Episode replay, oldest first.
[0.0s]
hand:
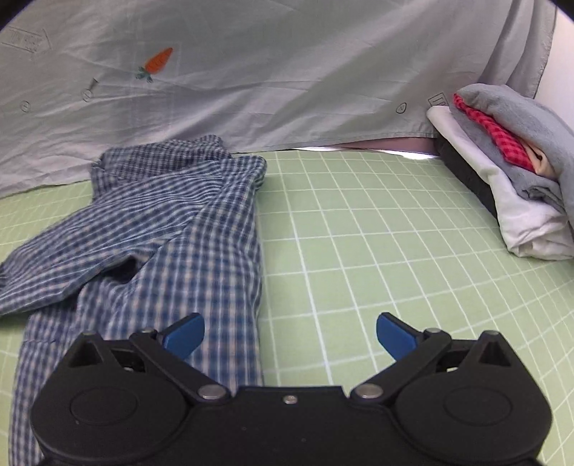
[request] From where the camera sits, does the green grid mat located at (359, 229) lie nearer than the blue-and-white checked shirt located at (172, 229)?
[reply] No
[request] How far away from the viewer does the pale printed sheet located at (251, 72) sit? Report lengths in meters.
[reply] 0.356 m
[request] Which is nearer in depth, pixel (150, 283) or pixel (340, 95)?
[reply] Pixel (150, 283)
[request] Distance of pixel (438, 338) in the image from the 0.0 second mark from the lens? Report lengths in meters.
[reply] 0.079 m
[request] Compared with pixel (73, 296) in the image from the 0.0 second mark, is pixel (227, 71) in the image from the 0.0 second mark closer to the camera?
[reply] No
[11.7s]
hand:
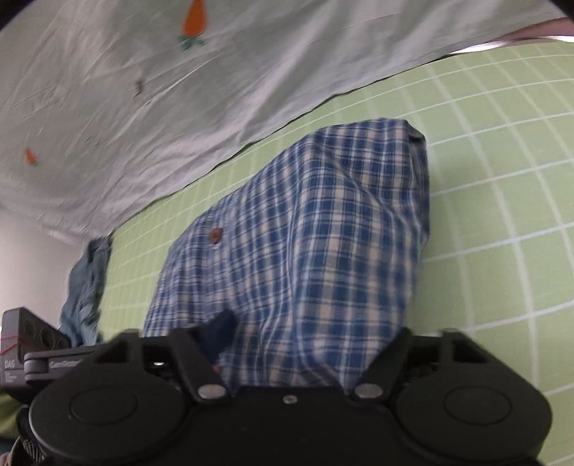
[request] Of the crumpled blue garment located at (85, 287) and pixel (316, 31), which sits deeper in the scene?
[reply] The crumpled blue garment located at (85, 287)
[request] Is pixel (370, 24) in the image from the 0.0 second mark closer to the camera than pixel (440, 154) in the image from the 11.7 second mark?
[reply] No
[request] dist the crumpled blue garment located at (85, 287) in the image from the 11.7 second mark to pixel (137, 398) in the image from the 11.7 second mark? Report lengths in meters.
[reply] 0.683 m
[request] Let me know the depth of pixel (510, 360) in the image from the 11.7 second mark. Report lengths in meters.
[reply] 0.100 m
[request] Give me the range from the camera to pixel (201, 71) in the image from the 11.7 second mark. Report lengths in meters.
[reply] 0.261 m
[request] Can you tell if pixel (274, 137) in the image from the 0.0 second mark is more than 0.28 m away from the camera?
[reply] Yes
